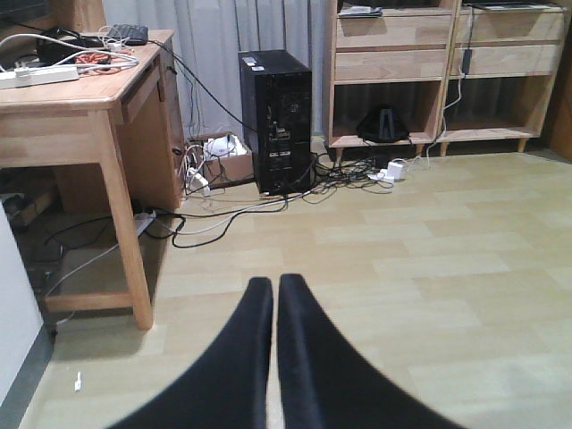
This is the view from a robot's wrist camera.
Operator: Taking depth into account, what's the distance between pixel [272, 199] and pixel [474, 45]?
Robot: 124 cm.
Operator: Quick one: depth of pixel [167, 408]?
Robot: 6 cm.
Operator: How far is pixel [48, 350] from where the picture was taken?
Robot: 127 cm.
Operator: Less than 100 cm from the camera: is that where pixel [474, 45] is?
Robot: No.
